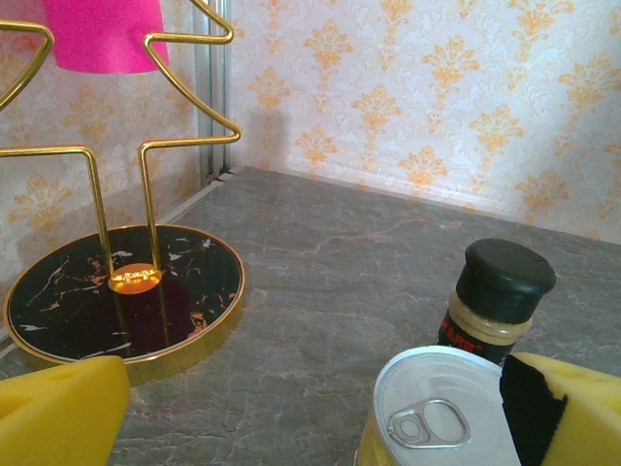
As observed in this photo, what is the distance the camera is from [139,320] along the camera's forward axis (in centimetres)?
23.9

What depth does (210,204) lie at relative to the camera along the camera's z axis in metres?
0.423

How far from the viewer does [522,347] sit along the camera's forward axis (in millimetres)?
277

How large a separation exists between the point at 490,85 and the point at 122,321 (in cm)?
43.0

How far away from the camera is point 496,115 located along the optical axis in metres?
0.432

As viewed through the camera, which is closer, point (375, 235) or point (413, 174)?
point (375, 235)

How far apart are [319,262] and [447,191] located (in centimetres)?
23.3

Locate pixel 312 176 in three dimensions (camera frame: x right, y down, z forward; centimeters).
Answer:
(1.0, -7.9, 52.7)

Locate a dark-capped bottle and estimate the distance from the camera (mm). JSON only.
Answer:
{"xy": [500, 291], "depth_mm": 173}

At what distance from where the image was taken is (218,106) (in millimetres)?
513

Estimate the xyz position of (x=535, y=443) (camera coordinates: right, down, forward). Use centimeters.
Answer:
(4.8, 4.4, 8.0)

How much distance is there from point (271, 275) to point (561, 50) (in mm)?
373

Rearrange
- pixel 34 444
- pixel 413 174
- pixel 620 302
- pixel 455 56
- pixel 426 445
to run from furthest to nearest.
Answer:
pixel 413 174 > pixel 455 56 > pixel 620 302 > pixel 426 445 > pixel 34 444

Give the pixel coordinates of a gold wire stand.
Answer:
(121, 296)

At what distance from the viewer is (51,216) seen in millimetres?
334

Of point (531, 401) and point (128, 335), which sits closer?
point (531, 401)

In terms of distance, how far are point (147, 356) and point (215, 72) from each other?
393mm

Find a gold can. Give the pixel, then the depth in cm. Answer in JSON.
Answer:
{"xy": [441, 408], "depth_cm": 15.8}

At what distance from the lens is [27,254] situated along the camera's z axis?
12.60 inches

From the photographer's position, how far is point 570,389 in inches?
2.75
